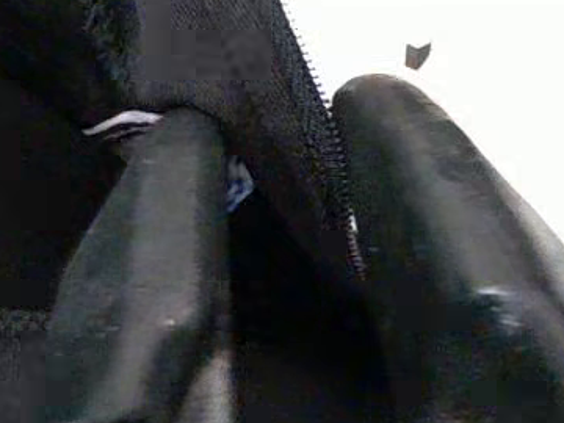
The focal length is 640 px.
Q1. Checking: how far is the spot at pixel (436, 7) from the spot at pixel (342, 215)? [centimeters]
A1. About 79.5cm

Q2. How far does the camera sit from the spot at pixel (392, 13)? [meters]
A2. About 0.936m

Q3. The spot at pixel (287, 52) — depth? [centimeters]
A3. About 8.4cm

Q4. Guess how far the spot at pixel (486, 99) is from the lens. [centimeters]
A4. About 81.6cm

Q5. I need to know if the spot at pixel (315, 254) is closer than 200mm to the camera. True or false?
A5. True

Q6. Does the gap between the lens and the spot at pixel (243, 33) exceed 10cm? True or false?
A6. False

